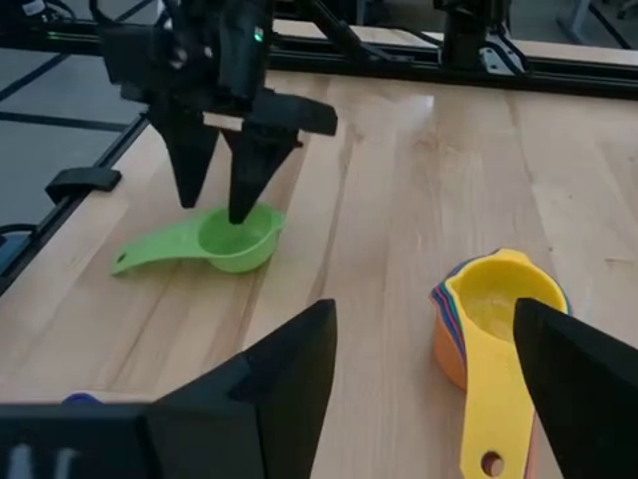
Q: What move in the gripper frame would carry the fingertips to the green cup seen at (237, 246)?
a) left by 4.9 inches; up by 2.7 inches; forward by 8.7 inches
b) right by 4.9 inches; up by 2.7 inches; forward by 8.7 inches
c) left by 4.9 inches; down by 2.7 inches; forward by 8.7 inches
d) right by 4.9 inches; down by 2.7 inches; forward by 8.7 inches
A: c
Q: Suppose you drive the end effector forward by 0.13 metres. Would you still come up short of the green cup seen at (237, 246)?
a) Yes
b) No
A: a
